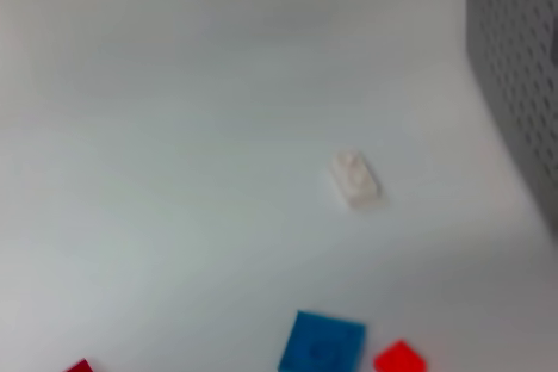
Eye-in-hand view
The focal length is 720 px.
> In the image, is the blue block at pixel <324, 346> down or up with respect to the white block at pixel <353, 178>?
down
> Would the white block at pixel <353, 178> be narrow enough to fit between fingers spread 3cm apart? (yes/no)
yes
